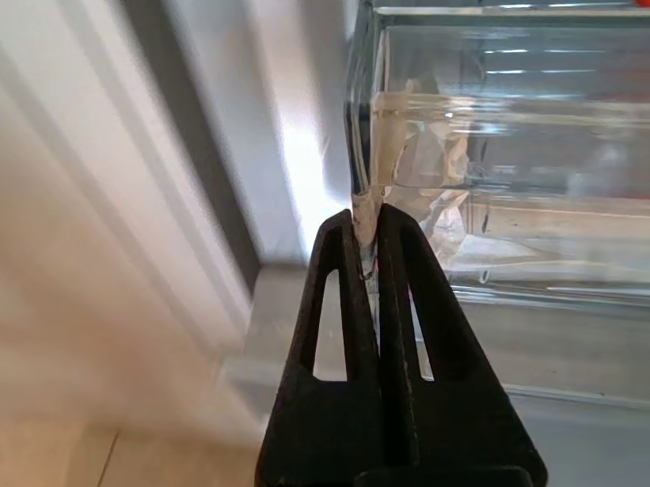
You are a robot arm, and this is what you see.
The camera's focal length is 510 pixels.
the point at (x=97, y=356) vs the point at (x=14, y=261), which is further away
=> The point at (x=97, y=356)
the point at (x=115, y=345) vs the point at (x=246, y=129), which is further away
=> The point at (x=115, y=345)
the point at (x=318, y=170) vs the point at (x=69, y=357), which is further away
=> The point at (x=69, y=357)
